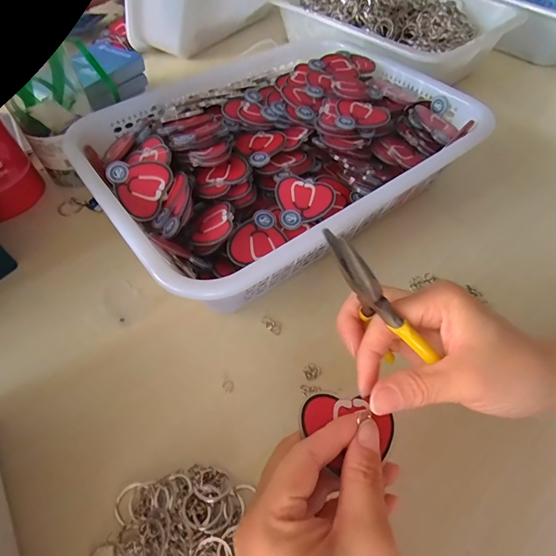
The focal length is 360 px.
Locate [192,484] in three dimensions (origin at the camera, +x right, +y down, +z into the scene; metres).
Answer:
(-0.055, 0.132, 0.232)

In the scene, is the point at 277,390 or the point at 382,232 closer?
the point at 277,390

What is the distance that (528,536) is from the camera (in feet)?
0.704

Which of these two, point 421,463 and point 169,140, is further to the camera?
point 169,140

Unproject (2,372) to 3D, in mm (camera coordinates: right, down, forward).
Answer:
(-206, 71, 272)

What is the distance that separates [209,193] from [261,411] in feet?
0.626

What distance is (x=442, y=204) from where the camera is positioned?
39.6cm

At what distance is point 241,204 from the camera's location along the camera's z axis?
0.325m

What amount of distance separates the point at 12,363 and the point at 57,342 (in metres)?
0.032

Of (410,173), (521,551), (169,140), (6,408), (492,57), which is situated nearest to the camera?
(521,551)

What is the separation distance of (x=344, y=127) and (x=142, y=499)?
334 millimetres

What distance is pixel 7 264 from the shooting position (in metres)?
0.344

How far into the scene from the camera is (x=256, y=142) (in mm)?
354

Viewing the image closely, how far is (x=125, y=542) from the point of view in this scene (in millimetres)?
219

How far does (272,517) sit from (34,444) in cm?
19.1

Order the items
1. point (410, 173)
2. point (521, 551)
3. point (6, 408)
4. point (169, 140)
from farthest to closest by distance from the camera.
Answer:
point (169, 140) > point (410, 173) > point (6, 408) > point (521, 551)

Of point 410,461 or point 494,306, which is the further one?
point 494,306

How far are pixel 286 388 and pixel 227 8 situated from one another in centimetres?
60.8

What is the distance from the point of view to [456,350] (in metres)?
0.186

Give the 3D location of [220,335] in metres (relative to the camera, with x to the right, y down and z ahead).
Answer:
(-0.048, 0.048, 0.303)

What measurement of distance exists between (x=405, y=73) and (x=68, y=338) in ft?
1.420

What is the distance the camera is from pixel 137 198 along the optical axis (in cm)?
30.7

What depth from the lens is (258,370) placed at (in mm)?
287
